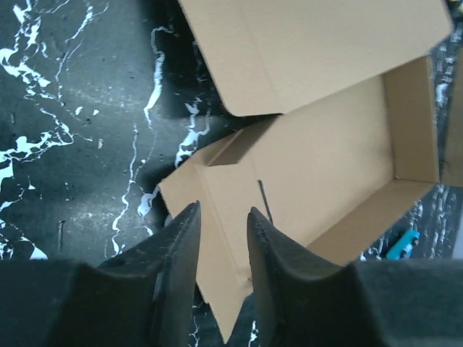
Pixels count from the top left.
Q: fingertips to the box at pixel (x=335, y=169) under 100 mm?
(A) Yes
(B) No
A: B
